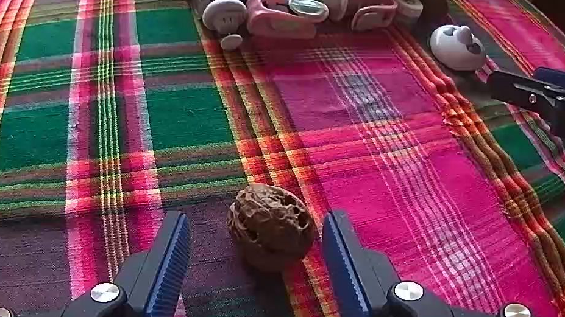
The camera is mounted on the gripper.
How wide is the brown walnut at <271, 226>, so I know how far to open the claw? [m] Around 0.031 m across.
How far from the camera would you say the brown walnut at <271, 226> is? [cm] Roughly 11.7 cm from the viewpoint.
